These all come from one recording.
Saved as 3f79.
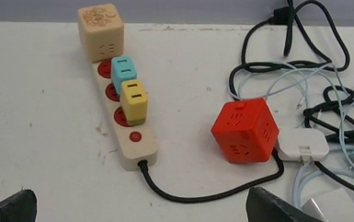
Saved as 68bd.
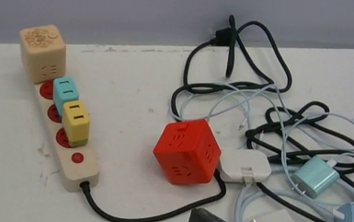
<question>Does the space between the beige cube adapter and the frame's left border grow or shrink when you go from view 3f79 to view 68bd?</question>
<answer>shrink</answer>
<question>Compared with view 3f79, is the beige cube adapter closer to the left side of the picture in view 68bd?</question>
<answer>yes</answer>
